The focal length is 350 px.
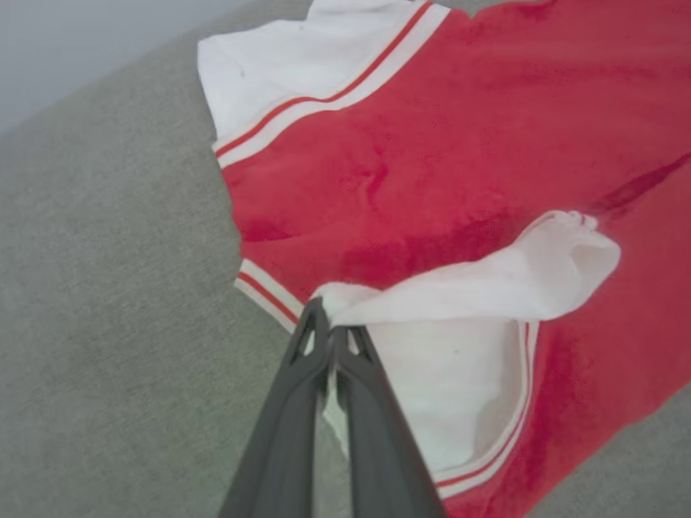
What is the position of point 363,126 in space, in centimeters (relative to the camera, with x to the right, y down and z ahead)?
(1.1, -8.4, 22.3)

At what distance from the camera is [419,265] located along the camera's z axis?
0.19 meters

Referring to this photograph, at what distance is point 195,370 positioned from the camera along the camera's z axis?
197 millimetres

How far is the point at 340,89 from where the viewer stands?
0.764 feet

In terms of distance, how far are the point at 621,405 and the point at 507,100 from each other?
0.18 metres

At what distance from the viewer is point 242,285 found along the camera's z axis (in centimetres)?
20.6

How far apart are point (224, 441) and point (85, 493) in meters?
0.09

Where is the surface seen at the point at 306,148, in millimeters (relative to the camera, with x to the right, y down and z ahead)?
(-25, -69, 218)

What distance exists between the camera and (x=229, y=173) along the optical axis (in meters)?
0.22

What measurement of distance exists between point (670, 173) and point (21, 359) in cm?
40.6

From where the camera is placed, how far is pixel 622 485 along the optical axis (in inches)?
7.16

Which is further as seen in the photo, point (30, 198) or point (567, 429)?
point (30, 198)

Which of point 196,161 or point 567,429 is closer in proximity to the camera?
point 567,429

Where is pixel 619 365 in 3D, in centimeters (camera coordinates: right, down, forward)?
(13.7, 5.3, 17.8)

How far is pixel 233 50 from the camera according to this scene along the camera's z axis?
0.817 ft

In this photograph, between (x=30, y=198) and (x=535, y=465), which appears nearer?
(x=535, y=465)

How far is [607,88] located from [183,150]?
0.28 m

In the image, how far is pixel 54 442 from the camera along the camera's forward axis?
194mm

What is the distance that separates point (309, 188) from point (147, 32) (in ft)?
0.89

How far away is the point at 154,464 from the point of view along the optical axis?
0.618ft

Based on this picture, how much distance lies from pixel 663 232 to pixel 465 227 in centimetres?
10.9
